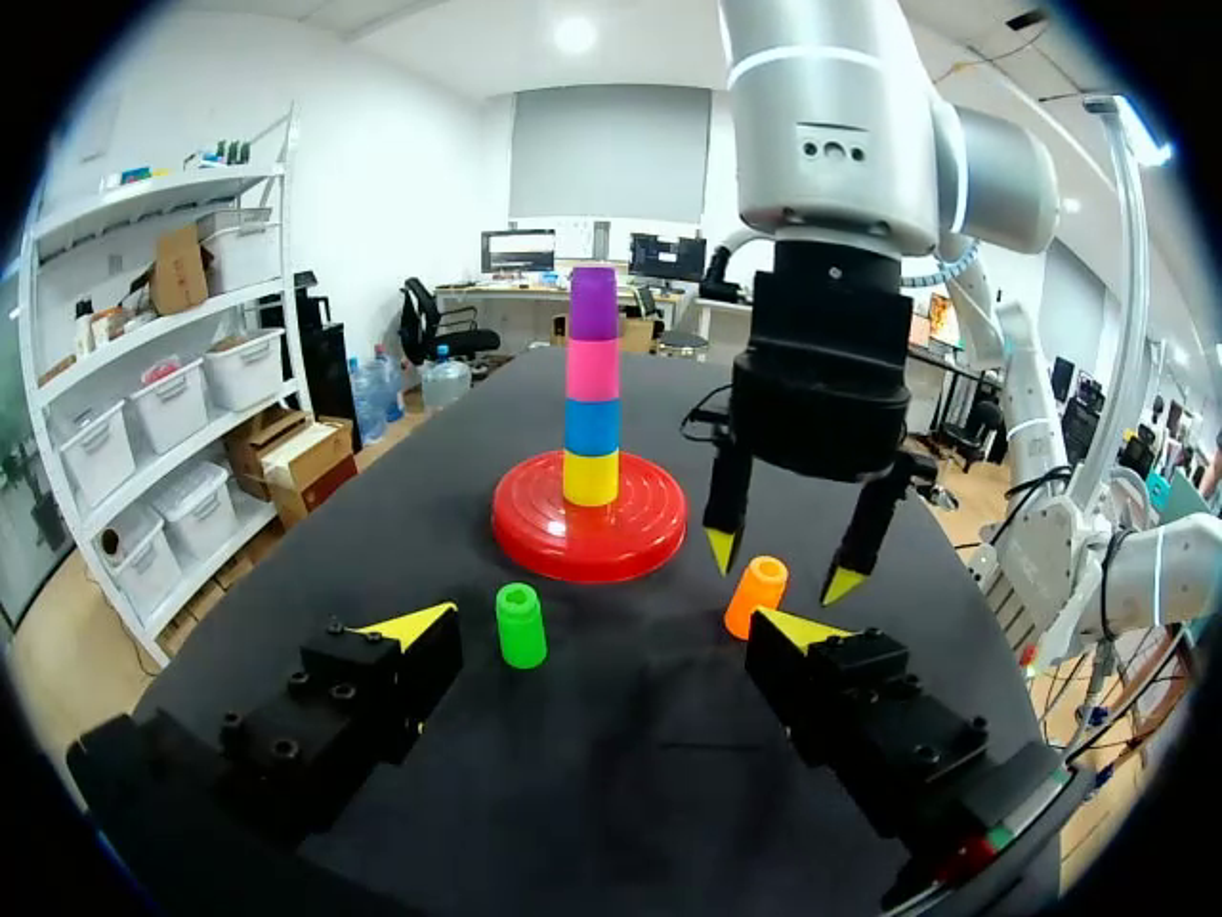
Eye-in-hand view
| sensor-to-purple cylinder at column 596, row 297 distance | 265 millimeters. |
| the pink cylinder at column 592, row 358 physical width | 37 millimeters. |
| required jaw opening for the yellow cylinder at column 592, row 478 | 44 millimeters. |
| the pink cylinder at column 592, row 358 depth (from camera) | 283 millimeters. |
